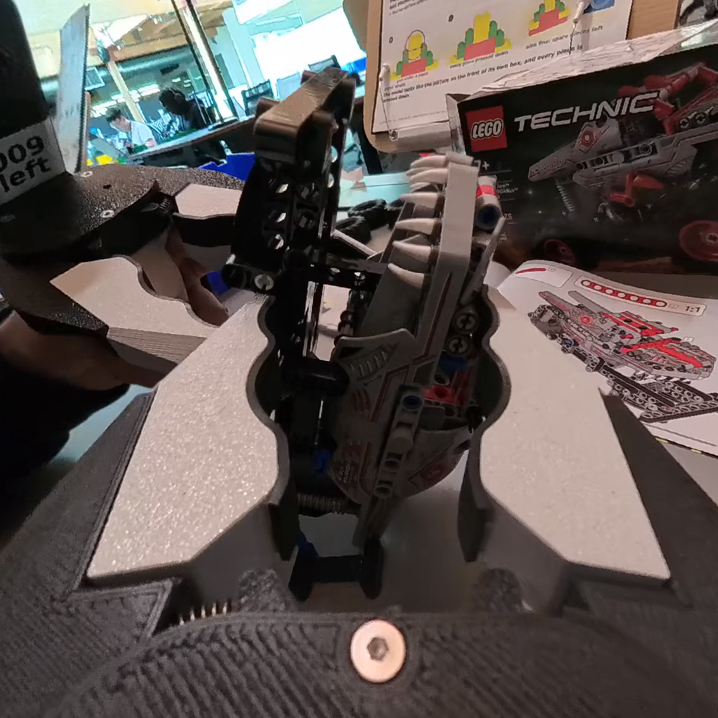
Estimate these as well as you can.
Judging by depth only, is the box at (690, 162) nearer to the viewer than the model at (376, 346)?
=> no
Checking: how far is pixel (44, 20) from my camera right now (mm)? No need to be exact.
=> 4718
Between the box at (690, 162) and the model at (376, 346), what's the distance (mm)? No need to be exact.
=> 267
Taking depth into account, what's the distance between pixel (716, 238) and pixel (576, 274) (mm)? No need to be exact.
=> 85
